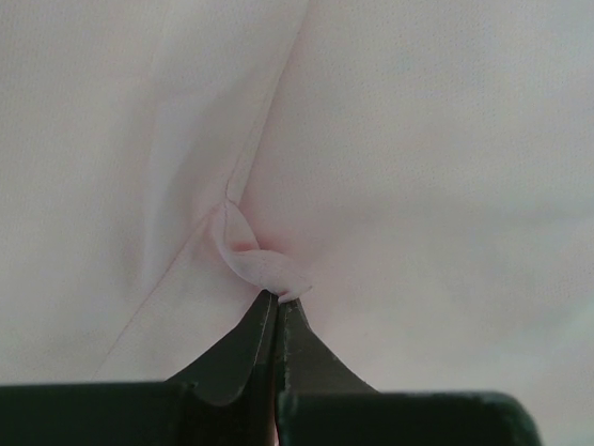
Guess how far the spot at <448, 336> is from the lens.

The camera's distance to the spot at <448, 336> comes out to 18.3 cm.

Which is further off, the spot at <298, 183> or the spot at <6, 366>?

Of the spot at <298, 183> and the spot at <6, 366>, the one sitting further away is the spot at <6, 366>.

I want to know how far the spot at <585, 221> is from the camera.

Measured from the camera, the spot at <585, 221> is 16.4 cm away.

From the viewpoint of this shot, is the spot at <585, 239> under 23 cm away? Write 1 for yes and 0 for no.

1

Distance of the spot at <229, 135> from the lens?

The picture puts the spot at <229, 135> at a depth of 13.7 cm.

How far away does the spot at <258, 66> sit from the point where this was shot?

The camera's distance to the spot at <258, 66> comes out to 12.9 cm.

